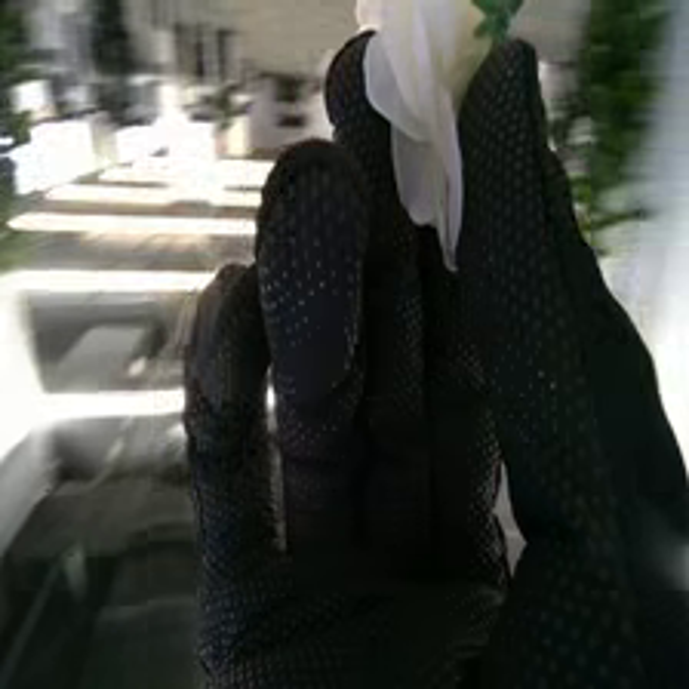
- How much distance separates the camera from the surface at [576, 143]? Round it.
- 2.4 m
